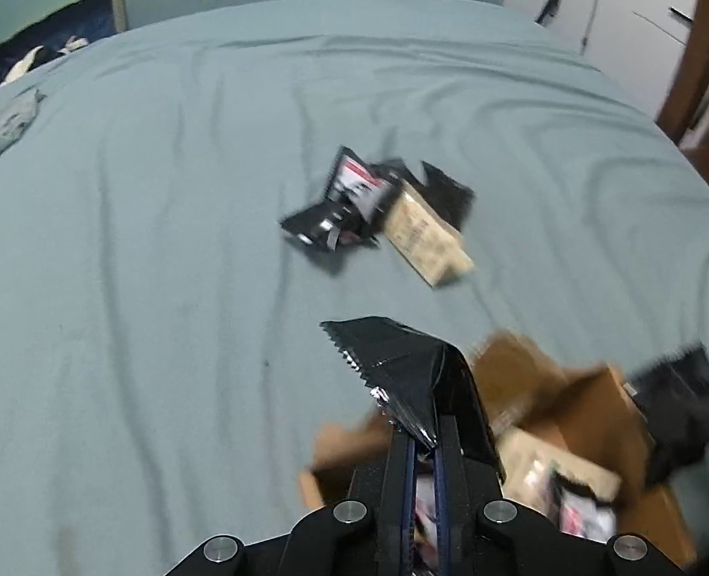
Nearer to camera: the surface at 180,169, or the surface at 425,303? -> The surface at 425,303.
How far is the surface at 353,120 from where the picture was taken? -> 0.448 meters.
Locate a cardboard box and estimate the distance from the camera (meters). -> 600,399, 0.208 meters
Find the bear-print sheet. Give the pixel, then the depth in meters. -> Not in view.
